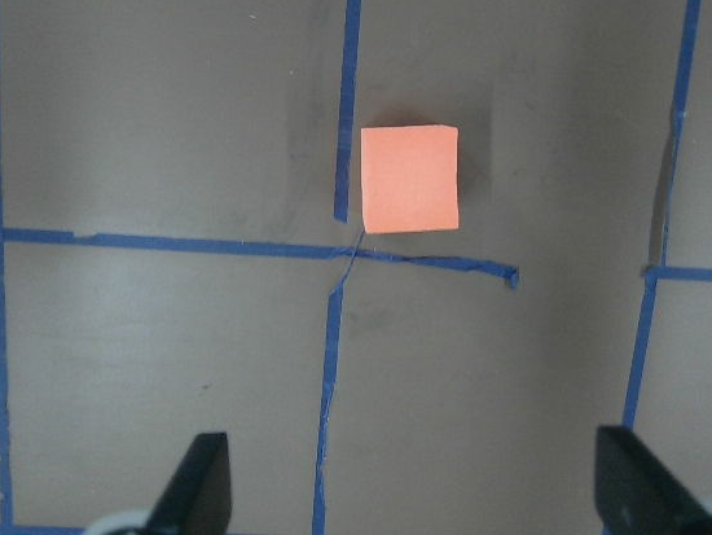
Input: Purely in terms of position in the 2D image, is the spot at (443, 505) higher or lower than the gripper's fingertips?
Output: The spot at (443, 505) is lower in the 2D image.
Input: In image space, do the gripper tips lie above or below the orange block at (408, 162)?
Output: In the image, the gripper tips are below the orange block at (408, 162).
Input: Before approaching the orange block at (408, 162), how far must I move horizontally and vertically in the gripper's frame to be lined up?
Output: It's 14 millimeters to the right and 75 millimeters up in the gripper's frame.
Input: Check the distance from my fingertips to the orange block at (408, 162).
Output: Close to 236 millimeters.
